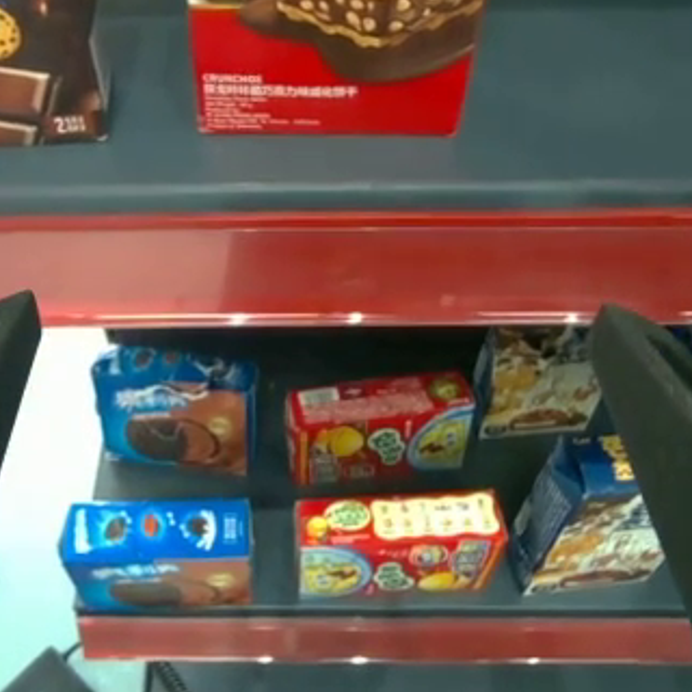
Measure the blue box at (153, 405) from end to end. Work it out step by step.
Real size: about 13.1 cm
Edges: (97, 399), (254, 417)
Size in pixels = sqrt((254 - 97)^2 + (417 - 399)^2) = 158 px
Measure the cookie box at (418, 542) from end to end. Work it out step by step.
Real size: about 14.8 cm
Edges: (297, 550), (504, 538)
Size in pixels = sqrt((504 - 297)^2 + (550 - 538)^2) = 207 px
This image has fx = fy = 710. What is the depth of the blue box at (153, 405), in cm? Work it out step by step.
Depth = focal length * real size / size in pixels = 710 * 13.1 / 158 = 58.9 cm
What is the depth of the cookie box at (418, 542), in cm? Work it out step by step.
Depth = focal length * real size / size in pixels = 710 * 14.8 / 207 = 50.8 cm
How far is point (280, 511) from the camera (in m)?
0.599
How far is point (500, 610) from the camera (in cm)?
54.2
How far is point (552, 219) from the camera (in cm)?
24.2
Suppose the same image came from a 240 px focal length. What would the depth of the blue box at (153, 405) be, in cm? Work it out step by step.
Depth = focal length * real size / size in pixels = 240 * 13.1 / 158 = 19.9 cm
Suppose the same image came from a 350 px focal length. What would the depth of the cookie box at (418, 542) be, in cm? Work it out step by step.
Depth = focal length * real size / size in pixels = 350 * 14.8 / 207 = 25.0 cm
